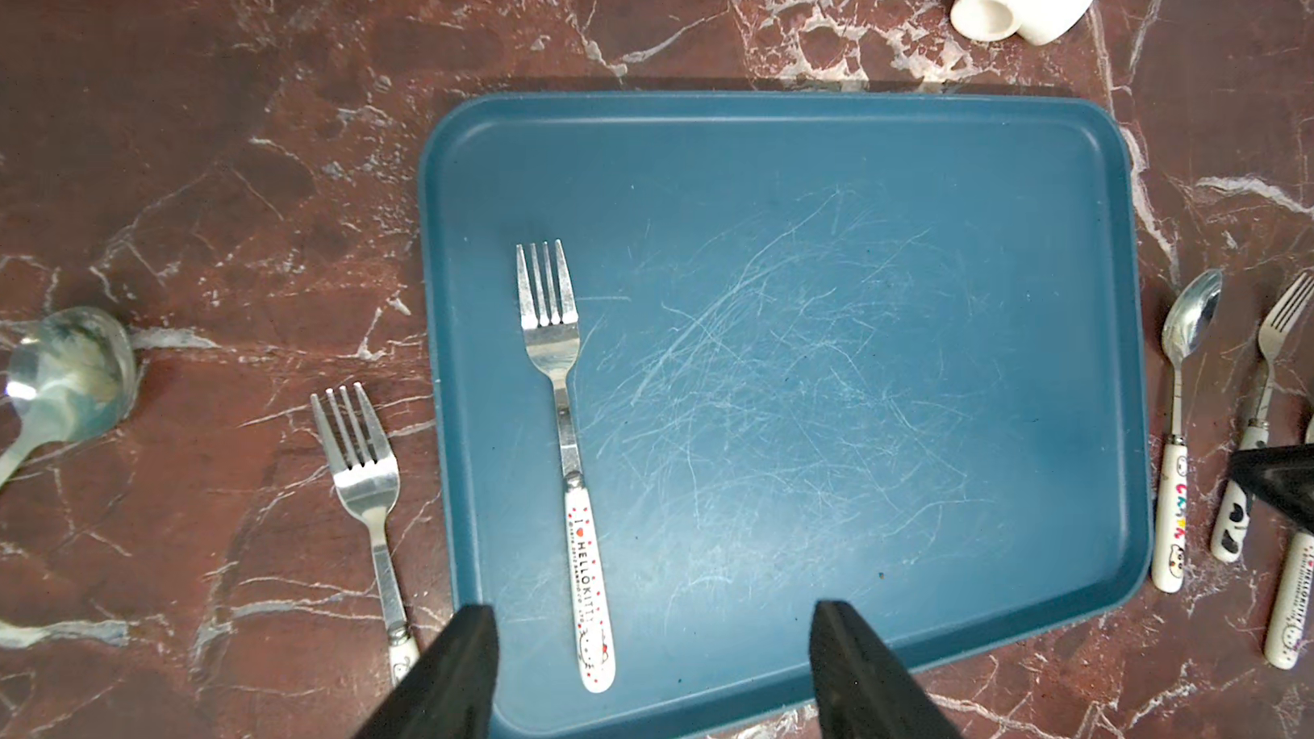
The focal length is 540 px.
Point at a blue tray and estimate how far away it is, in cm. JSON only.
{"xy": [856, 385], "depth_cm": 27.1}
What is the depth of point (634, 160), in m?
0.246
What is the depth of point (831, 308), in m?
0.268
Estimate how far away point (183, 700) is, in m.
0.206
